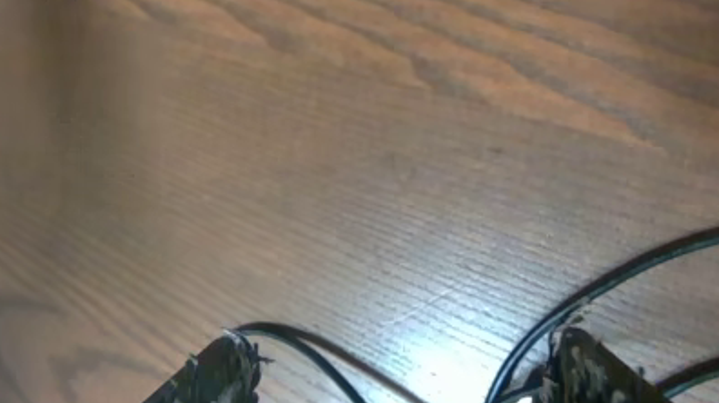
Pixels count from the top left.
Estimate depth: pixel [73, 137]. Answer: approximately 35.9 centimetres
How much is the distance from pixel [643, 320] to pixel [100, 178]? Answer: approximately 29.3 centimetres
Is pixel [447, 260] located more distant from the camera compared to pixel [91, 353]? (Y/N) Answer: N
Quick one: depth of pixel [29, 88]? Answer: approximately 37.7 centimetres
